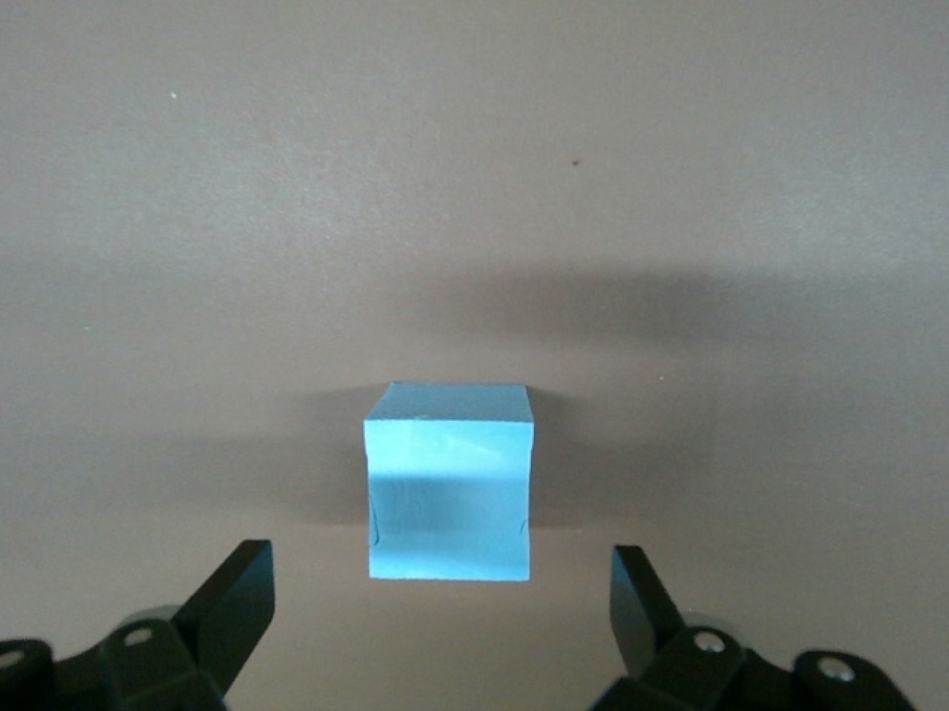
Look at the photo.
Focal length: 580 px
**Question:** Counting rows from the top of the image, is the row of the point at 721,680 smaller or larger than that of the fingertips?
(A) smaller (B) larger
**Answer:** B

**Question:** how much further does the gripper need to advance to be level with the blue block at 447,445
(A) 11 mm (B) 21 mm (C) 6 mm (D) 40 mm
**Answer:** D

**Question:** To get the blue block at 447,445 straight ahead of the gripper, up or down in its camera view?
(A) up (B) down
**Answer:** A

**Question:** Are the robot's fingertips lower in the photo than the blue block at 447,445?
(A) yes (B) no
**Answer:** A

